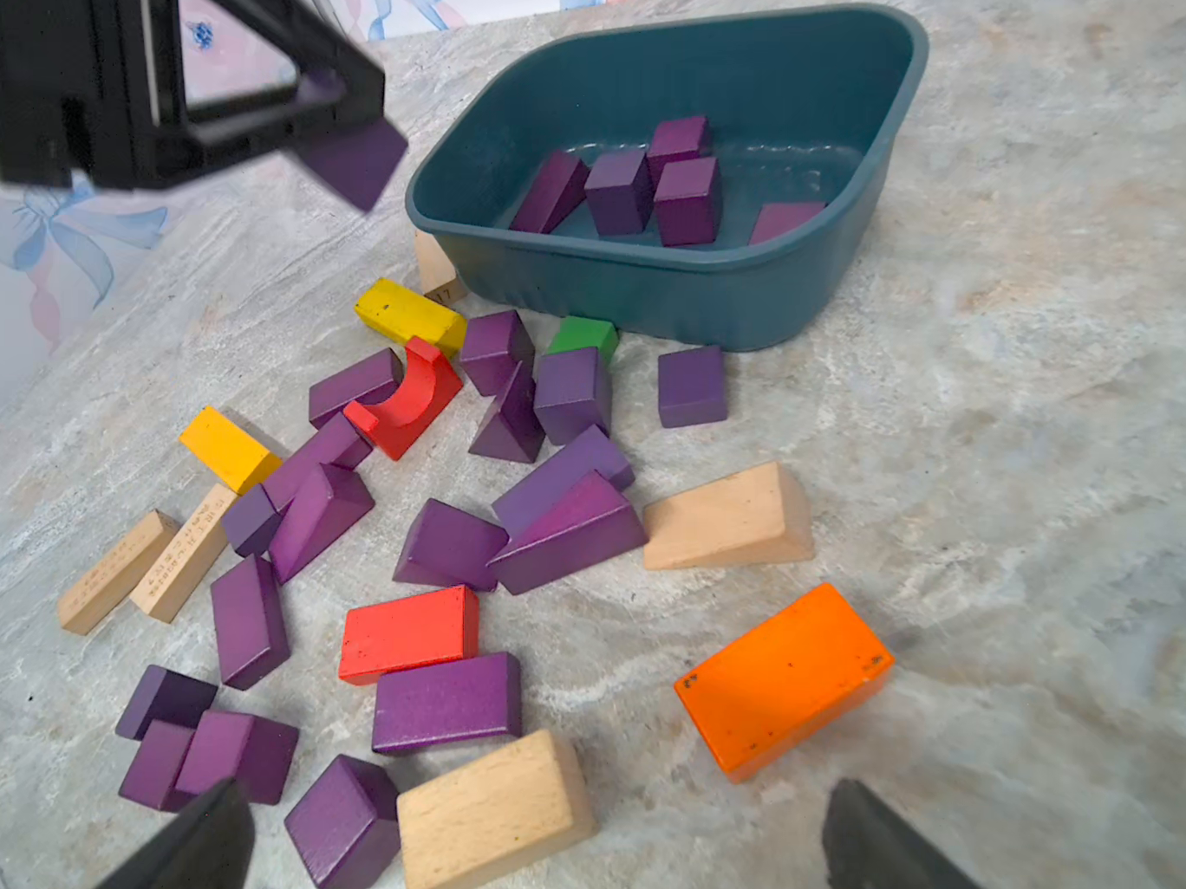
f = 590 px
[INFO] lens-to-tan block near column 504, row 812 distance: 0.213 m
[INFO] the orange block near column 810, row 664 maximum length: 0.068 m
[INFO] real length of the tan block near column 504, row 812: 0.072 m
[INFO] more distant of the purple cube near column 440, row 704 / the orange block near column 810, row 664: the purple cube
